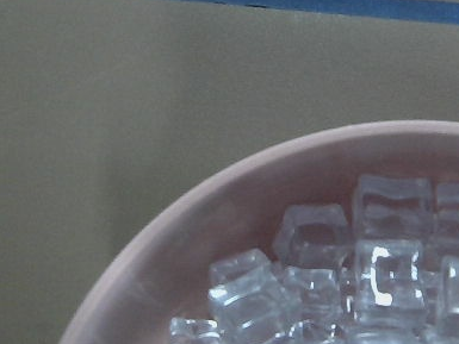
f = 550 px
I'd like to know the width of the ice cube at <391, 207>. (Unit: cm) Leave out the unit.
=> 2.6
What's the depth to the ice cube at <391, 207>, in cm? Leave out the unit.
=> 18.6
